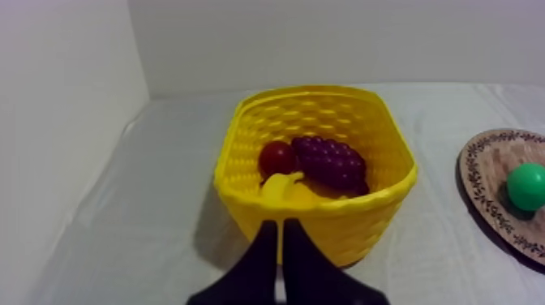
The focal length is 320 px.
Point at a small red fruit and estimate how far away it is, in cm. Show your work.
Location: (276, 156)
Opposite edges: (258, 163), (293, 153)
Span in pixels = sqrt((293 - 258)**2 + (163 - 153)**2) = 36 px
Physical span ~ 4.8 cm
Depth = focal length * physical span / span in pixels = 320 * 4.8 / 36 = 42.7 cm
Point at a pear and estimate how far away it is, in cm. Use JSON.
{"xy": [528, 186], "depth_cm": 29.1}
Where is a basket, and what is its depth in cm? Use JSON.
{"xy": [316, 215], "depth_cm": 23.1}
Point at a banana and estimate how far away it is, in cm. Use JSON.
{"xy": [281, 190], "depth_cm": 37.4}
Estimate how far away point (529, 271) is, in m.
0.240
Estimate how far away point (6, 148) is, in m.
0.284
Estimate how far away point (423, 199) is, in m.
0.362
